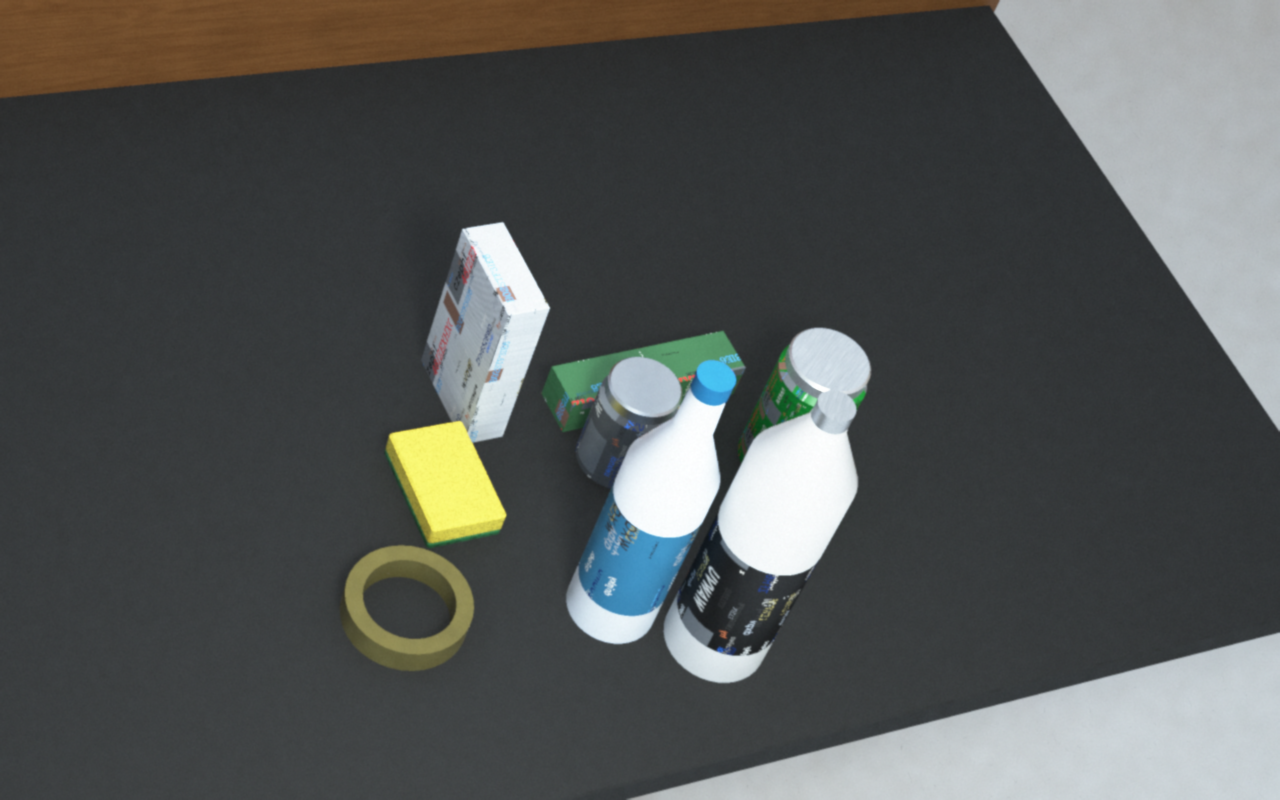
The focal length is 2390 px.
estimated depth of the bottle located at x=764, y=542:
6.0 feet
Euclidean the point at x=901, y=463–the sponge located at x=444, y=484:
1.5 feet
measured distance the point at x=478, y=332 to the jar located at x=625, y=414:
0.5 feet
